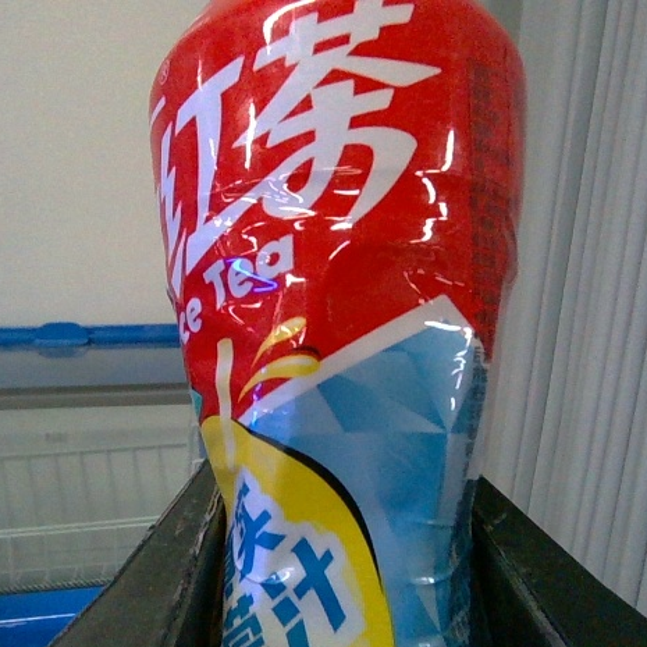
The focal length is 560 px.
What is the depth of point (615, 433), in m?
0.573
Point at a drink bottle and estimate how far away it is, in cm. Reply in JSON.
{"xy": [340, 277], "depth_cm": 6.6}
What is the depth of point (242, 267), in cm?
7.1
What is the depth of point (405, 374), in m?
0.065
